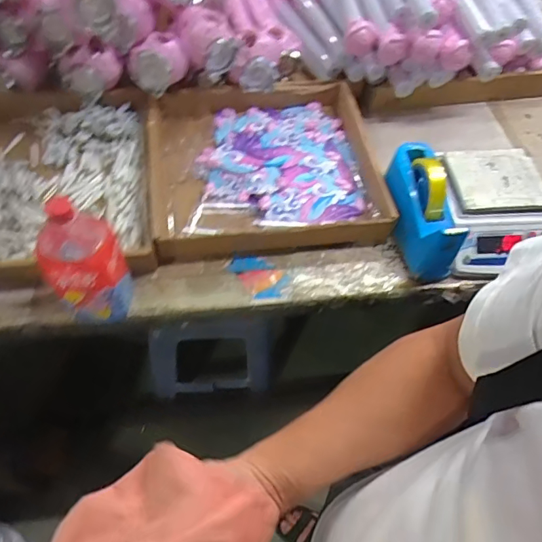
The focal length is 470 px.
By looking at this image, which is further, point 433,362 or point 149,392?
point 149,392

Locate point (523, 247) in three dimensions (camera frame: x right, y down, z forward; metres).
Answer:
(0.189, -0.017, 0.366)

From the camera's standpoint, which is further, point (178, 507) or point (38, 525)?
point (38, 525)

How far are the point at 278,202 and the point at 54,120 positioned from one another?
0.455 m

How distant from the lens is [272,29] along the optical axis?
3.165 ft

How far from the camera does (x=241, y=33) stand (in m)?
0.878

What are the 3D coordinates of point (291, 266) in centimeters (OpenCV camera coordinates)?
(3.2, -0.6, 75.0)

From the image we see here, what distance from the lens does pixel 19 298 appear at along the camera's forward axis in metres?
0.669

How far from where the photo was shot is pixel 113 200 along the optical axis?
2.527ft

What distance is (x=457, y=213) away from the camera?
74.3 centimetres

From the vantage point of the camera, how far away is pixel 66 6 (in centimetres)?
67.5

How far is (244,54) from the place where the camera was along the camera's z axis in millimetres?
847

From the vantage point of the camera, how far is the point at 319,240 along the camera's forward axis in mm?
758

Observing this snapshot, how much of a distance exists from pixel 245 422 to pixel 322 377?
26.1 cm

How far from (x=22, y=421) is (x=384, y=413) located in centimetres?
90.3

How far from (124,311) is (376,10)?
677mm

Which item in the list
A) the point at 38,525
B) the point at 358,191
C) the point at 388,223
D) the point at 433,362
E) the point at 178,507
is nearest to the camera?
the point at 178,507

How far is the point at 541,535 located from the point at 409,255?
0.536 m

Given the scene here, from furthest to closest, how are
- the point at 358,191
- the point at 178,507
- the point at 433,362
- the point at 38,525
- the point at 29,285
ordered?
the point at 38,525 → the point at 358,191 → the point at 29,285 → the point at 433,362 → the point at 178,507

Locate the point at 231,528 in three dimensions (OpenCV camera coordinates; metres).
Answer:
(-0.026, 0.170, 0.299)

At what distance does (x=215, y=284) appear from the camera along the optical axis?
718mm

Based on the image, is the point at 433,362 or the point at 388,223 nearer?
the point at 433,362

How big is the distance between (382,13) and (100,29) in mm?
478
